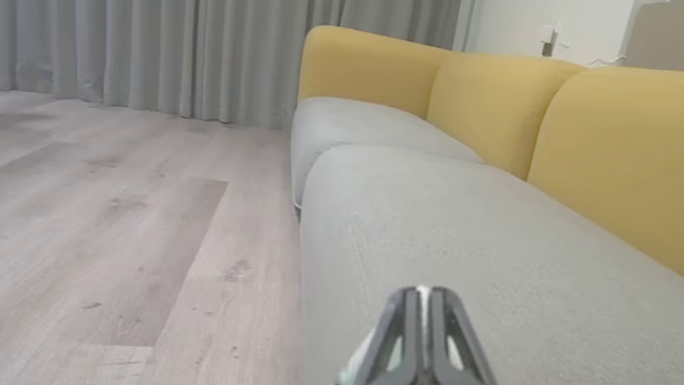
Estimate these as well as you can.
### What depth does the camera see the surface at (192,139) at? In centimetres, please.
284.3 cm.

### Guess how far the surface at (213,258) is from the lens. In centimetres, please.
Its depth is about 142.2 cm.

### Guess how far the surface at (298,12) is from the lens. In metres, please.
Depth: 3.408 m.

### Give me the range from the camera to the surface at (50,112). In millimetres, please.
Estimated at 2940 mm.

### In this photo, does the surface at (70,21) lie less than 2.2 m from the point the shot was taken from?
no

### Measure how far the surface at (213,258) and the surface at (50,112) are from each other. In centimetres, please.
Just about 198.8 cm.

